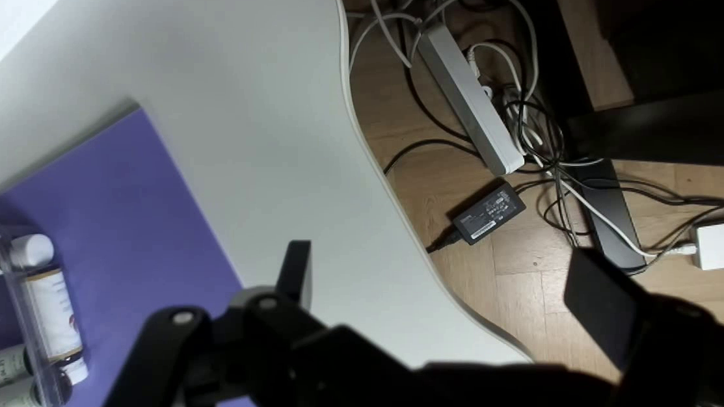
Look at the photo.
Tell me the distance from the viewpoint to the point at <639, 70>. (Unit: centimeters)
84.9 centimeters
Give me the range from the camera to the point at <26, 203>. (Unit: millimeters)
313 millimeters
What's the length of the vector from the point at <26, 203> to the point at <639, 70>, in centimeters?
91.9 centimeters
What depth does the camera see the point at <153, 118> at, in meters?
0.296 meters
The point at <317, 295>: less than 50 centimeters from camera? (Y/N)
Y
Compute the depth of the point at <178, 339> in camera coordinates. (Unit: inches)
3.9 inches
